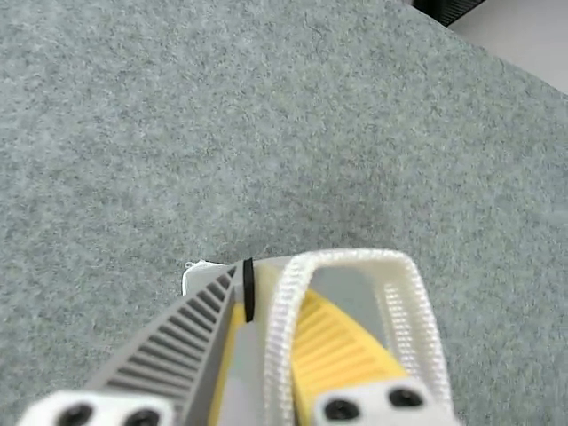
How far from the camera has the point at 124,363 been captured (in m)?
0.084

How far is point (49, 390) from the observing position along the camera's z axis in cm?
22.9

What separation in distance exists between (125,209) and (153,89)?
3.06 inches

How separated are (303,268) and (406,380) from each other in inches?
1.80

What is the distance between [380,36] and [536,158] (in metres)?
0.189

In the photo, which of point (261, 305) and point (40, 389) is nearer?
point (261, 305)

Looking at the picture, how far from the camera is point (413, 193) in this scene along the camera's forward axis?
323mm

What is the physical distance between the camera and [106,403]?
2.79 inches

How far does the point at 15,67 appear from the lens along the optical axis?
230 mm

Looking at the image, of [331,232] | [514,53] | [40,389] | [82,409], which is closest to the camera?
[82,409]

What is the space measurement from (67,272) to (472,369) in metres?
0.316

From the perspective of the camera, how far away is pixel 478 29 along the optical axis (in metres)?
0.355

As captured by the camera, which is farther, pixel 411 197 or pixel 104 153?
pixel 411 197

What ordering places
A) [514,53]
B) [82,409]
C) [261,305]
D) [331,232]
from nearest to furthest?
[82,409] → [261,305] → [331,232] → [514,53]

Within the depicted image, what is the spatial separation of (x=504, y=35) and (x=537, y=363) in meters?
0.298

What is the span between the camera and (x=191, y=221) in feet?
0.855

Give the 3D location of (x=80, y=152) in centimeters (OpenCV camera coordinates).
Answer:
(-11.5, -3.3, 24.0)

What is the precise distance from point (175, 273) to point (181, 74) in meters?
0.128

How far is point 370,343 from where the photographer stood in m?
0.094

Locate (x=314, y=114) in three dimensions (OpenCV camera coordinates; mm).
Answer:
(29, -68, 295)

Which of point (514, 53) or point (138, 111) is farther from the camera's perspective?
point (514, 53)

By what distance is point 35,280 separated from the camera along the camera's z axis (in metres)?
0.229

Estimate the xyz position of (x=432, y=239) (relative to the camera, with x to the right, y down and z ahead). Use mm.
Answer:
(128, 25, 327)
